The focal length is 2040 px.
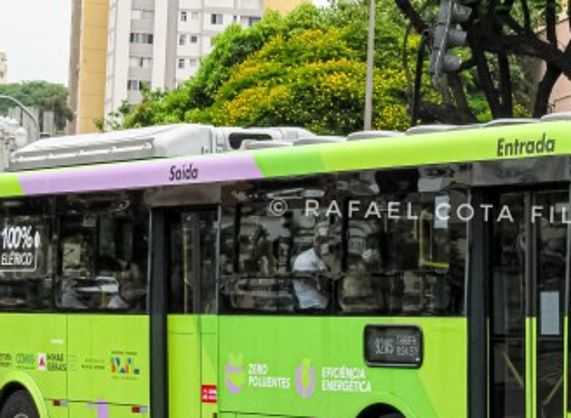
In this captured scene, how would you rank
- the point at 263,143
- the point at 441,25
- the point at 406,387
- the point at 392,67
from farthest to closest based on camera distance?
1. the point at 392,67
2. the point at 441,25
3. the point at 263,143
4. the point at 406,387

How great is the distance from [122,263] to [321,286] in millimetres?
3106

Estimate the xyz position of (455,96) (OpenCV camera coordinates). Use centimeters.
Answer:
(212, -140, 2545)

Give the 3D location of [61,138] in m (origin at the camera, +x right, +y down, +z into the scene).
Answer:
(-2.13, -0.67, 19.55)

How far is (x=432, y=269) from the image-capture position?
45.4 ft

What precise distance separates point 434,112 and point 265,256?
10.7m

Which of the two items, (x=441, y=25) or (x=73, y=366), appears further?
(x=441, y=25)

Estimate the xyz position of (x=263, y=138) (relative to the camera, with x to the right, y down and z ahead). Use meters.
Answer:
(-0.19, -0.61, 17.80)

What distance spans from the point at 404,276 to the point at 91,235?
15.4ft

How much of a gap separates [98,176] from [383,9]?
53.7 metres

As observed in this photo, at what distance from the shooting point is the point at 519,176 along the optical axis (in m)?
13.2

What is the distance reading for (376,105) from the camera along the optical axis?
6538 centimetres

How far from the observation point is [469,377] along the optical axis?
43.8 ft

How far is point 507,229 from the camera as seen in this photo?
13.3 meters

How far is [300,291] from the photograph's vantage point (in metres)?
15.2

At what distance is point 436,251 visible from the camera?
13834 millimetres

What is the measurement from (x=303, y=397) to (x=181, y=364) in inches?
74.9

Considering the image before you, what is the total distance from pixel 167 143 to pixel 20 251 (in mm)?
2306

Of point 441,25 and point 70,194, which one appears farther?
point 441,25

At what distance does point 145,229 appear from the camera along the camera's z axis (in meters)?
17.3

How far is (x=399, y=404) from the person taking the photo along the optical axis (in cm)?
1399

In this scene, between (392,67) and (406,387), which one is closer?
(406,387)

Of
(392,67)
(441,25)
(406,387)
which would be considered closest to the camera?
(406,387)
